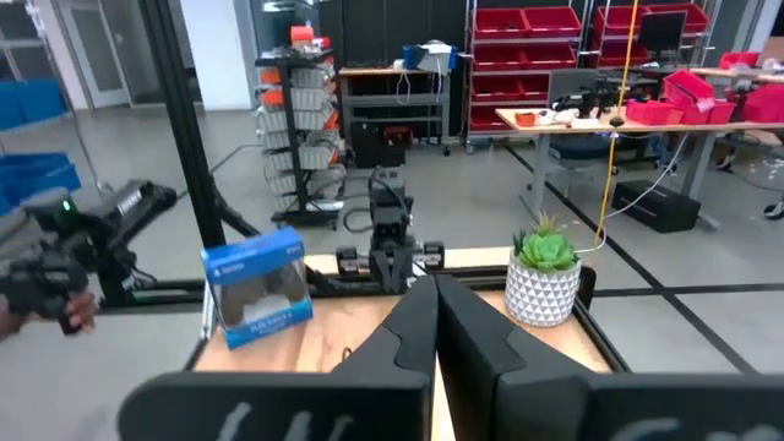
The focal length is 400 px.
need width of the blue box at (254, 268)
Tell me briefly.
=> It's about 159 mm across.
The white patterned pot at (540, 295) to the blue box at (254, 268), how far? Tell me briefly.
=> Roughly 508 mm in a straight line.
Estimate the camera's range to the blue box at (254, 268). Tell me briefly.
=> I'd say 679 mm.
Estimate the distance between the camera and the white patterned pot. Tell me briefly.
=> Around 714 mm.
